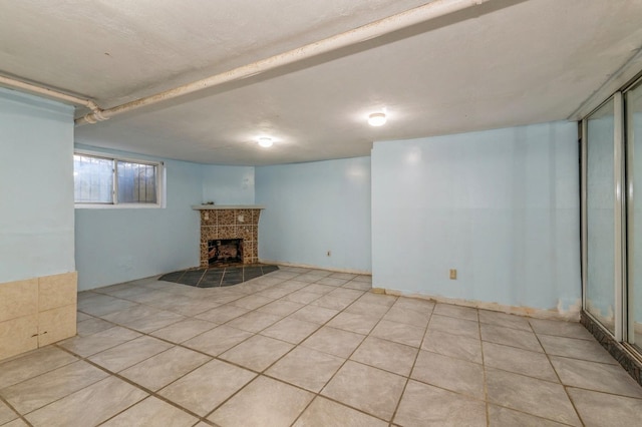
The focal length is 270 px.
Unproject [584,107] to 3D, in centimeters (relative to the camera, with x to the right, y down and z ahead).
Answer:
(255, -103, 257)

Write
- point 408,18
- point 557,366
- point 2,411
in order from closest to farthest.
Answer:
1. point 408,18
2. point 2,411
3. point 557,366

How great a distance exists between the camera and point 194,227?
223 inches

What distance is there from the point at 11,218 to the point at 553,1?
3.91m

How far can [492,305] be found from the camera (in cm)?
329

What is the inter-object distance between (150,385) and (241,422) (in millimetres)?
793

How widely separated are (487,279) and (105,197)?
583 cm

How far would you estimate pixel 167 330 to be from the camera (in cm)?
271

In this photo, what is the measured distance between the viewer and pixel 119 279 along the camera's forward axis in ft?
14.5

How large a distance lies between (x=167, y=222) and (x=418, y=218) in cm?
458

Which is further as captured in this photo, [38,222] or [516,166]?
[516,166]

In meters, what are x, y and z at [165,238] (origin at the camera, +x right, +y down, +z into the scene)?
(-3.00, 0.47, 5.10)

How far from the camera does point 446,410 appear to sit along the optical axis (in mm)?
1632

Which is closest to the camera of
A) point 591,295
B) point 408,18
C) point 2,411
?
point 408,18

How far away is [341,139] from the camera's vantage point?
3801 millimetres

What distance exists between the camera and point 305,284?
4426mm

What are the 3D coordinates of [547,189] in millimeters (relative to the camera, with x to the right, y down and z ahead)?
(2607, -272, 3059)

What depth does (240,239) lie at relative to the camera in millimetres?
6094

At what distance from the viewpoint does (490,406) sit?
1661mm

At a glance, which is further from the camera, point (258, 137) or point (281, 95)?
point (258, 137)

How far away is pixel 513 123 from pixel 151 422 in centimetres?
418

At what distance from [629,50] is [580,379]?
88.1 inches

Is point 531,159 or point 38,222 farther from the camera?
point 531,159
